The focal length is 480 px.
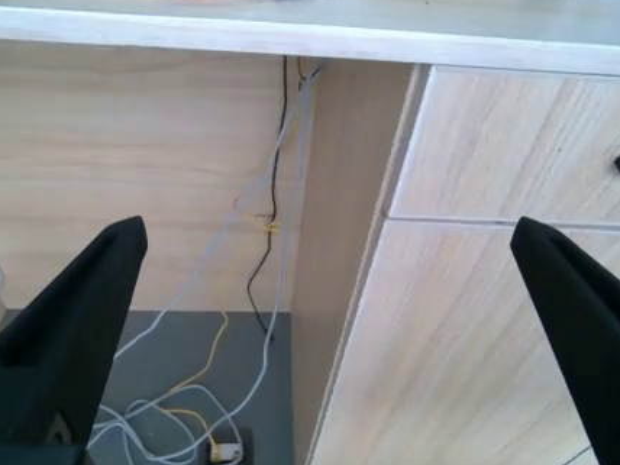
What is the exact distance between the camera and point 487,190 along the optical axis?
0.36 m

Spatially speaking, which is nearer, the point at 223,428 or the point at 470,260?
the point at 470,260

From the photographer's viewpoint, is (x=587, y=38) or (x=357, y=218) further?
(x=357, y=218)

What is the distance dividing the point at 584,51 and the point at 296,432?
89.3 centimetres

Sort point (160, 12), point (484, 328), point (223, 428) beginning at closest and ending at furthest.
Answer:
1. point (160, 12)
2. point (484, 328)
3. point (223, 428)

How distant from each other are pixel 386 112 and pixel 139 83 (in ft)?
1.93

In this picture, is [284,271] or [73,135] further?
[284,271]

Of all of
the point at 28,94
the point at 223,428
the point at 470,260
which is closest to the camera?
the point at 470,260

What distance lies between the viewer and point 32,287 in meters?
1.17

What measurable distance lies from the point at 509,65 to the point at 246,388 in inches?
38.64

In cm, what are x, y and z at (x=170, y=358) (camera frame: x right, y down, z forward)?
(-33.1, 30.6, 116.0)

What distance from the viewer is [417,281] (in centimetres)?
44.0

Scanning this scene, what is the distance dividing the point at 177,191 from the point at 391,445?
24.18 inches

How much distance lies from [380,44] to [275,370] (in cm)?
98.6

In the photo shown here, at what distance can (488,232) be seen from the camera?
0.40 metres

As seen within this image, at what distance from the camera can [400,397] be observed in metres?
0.61

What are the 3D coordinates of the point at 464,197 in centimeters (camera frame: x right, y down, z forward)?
(11.6, -2.5, 37.0)

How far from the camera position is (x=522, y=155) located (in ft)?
1.13

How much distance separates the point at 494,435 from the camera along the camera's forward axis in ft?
2.33

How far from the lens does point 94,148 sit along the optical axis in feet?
2.99

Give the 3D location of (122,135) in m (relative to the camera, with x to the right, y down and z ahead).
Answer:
(-0.337, -0.173, 0.893)

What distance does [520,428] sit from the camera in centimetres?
69.7

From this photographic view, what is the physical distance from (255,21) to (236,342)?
3.329 feet
